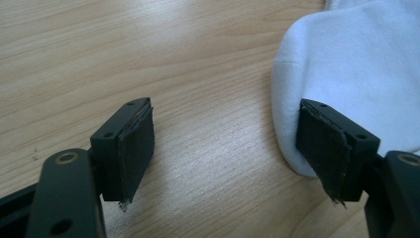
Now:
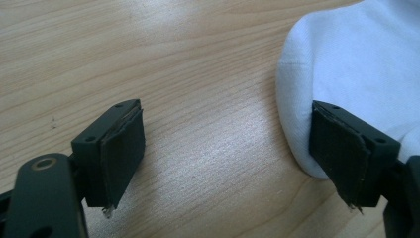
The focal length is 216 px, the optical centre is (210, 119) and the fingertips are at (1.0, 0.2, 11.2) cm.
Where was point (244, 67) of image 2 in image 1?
[237, 93]
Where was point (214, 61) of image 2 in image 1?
[207, 87]
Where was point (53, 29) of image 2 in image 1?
[58, 46]
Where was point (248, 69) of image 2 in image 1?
[242, 95]
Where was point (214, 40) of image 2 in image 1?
[207, 64]
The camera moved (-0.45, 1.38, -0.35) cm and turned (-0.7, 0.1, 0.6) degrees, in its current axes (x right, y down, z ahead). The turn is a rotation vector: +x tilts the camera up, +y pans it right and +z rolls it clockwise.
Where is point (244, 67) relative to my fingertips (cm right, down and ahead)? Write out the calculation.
Same point in image 1: (237, 93)
Lens distortion: small
With the camera's turn undone = (237, 93) rotated by (0.7, -0.1, -0.6) degrees = (236, 90)
Shift in y = 90 - 67 = 23 px
Pixels from centre = 90 - 119 = -29 px
Depth = (focal length * move down - pixels from centre * move ahead) / shift = (216 * 1.38 - (-29) * (-0.35)) / 23 = (298.08 - 10.15) / 23 = 287.93 / 23 = 12.5 cm
Right of the camera = (x - centre x) * depth / focal length = (244 - 210) * 12.5 / 216 = 2.0 cm
Down from the camera = (y - centre y) * depth / focal length = (67 - 119) * 12.5 / 216 = -3.0 cm
From the fingertips = (right, down, depth) - fingertips = (2.0, -3.0, 12.5) - (1.0, 0.2, 11.2) = (1.0, -3.2, 1.3) cm
Would the fingertips close on that exact spot? no
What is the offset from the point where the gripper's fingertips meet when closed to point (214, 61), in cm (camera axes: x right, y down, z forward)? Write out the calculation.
Same point in image 1: (207, 87)
Lens distortion: small
With the camera's turn undone = (207, 87) rotated by (0.7, -0.1, -0.6) degrees = (206, 84)
Shift in y = 84 - 61 = 23 px
Pixels from centre = 84 - 119 = -35 px
Depth = (focal length * move down - pixels from centre * move ahead) / shift = (216 * 1.38 - (-35) * (-0.35)) / 23 = (298.08 - 12.25) / 23 = 285.83 / 23 = 12.4 cm
Right of the camera = (x - centre x) * depth / focal length = (214 - 210) * 12.4 / 216 = 0.2 cm
Down from the camera = (y - centre y) * depth / focal length = (61 - 119) * 12.4 / 216 = -3.3 cm
From the fingertips = (right, down, depth) - fingertips = (0.2, -3.3, 12.4) - (1.0, 0.2, 11.2) = (-0.8, -3.5, 1.2) cm
Would the fingertips close on that exact spot? no
